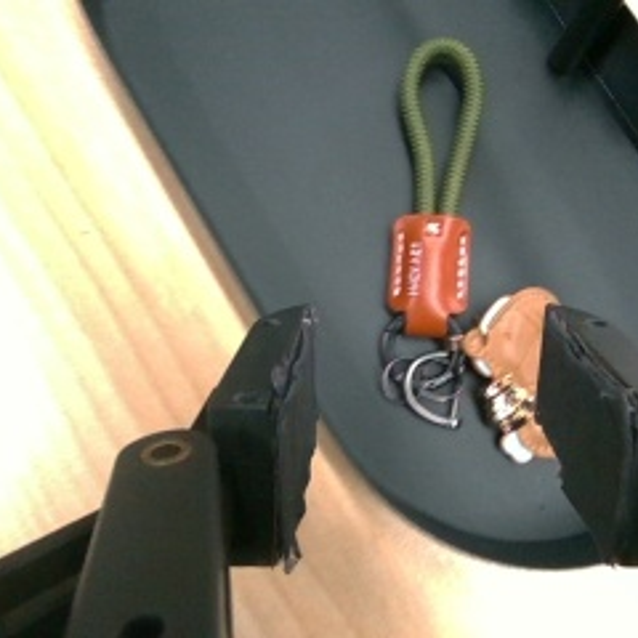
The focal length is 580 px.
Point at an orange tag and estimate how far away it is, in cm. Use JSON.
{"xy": [429, 272], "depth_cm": 18.8}
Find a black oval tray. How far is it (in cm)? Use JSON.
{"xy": [612, 211], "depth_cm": 20.9}
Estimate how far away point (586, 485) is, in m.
0.084
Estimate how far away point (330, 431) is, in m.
0.186
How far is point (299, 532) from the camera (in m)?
0.184
